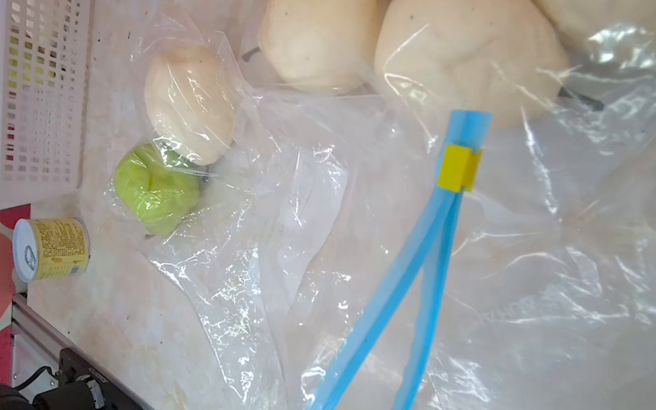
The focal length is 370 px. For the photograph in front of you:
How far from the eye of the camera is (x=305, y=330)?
0.285 m

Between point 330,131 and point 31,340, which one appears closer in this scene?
point 330,131

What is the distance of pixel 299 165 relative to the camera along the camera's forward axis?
29.2cm

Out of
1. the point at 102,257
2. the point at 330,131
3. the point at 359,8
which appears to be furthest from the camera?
the point at 102,257

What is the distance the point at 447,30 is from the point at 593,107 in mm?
88

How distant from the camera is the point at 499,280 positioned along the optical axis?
22.1cm

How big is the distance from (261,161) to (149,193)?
9.7cm

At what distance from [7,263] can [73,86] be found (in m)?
0.365

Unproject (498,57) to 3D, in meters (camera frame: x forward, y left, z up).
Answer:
(0.172, -0.072, 0.057)

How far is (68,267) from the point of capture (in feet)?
1.474

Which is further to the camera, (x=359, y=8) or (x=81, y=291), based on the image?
(x=81, y=291)

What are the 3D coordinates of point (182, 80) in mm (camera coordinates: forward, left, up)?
(272, 107, 84)

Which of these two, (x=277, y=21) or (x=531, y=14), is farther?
(x=277, y=21)

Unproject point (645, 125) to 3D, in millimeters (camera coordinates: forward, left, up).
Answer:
(193, -148, 33)

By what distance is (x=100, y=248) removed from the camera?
0.450 meters

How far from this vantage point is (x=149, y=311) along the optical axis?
395 millimetres

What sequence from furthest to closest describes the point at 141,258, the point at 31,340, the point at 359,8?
the point at 31,340, the point at 141,258, the point at 359,8

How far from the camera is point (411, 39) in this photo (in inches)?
7.34

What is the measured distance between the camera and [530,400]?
0.210 meters

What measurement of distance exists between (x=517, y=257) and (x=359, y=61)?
134 mm

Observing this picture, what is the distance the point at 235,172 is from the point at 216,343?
151 mm

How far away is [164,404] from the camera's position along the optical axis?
375 mm

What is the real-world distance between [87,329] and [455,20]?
530 millimetres
